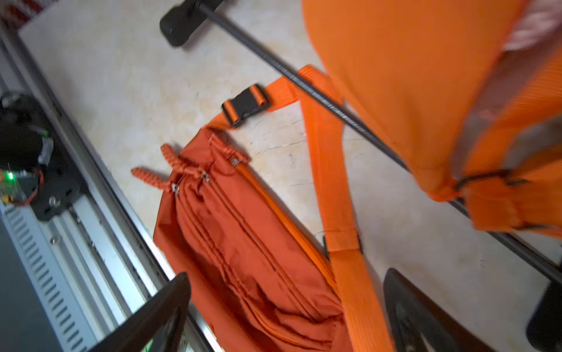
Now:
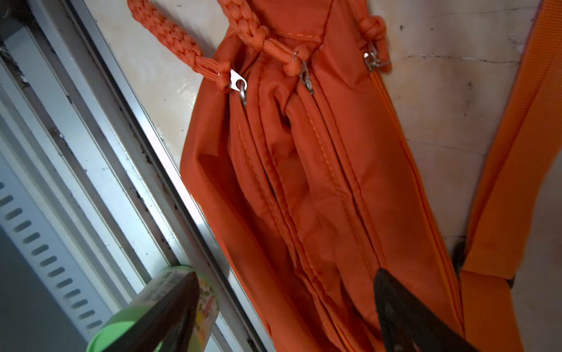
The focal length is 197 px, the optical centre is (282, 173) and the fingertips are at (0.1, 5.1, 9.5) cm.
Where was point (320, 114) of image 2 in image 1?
[214, 190]
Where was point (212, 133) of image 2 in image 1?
[166, 214]
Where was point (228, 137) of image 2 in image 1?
[176, 214]
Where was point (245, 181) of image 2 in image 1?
[187, 233]
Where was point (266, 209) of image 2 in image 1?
[201, 246]
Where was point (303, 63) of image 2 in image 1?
[202, 171]
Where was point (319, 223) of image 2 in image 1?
[235, 248]
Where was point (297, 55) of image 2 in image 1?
[200, 170]
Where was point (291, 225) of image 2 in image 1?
[218, 253]
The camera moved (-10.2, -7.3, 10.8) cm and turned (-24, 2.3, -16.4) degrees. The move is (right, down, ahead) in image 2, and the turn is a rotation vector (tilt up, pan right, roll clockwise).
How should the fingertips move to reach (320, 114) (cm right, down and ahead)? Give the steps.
Same point in image 1: (214, 190)
Lens distortion: small
Corrected for the turn = (214, 190) rotated by (24, -2.3, 16.4) degrees = (210, 82)
Parallax in x = 210 - 320 = -110 px
Pixels from centre = 210 - 282 = -72 px
Depth = (focal length · move right - pixels from centre · move ahead) / parallax = (197 · (-10.2) - (-72) · 10.8) / (-110) = (-2009.4 - (-777.6)) / (-110) = -1231.8 / (-110) = 11.2 cm
Right of the camera ≈ 2.2 cm
Down from the camera ≈ -3.1 cm
Offset = (right, down, depth) - fingertips = (2.2, -3.1, 11.2) - (0.1, 5.1, 9.5) = (2.1, -8.2, 1.7) cm
Between the fingers? no
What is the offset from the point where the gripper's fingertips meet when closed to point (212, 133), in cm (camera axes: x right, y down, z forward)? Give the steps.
Same point in image 1: (166, 214)
Lens distortion: small
Corrected for the turn = (166, 214) rotated by (24, -2.3, 16.4) degrees = (155, 93)
Parallax in x = 155 - 212 = -57 px
Pixels from centre = 155 - 282 = -127 px
Depth = (focal length · move right - pixels from centre · move ahead) / parallax = (197 · (-10.2) - (-127) · 10.8) / (-57) = (-2009.4 - (-1371.6)) / (-57) = -637.8 / (-57) = 11.2 cm
Right of the camera ≈ -4.0 cm
Down from the camera ≈ -2.1 cm
Offset = (right, down, depth) - fingertips = (-4.0, -2.1, 11.2) - (0.1, 5.1, 9.5) = (-4.1, -7.2, 1.7) cm
Between the fingers? no
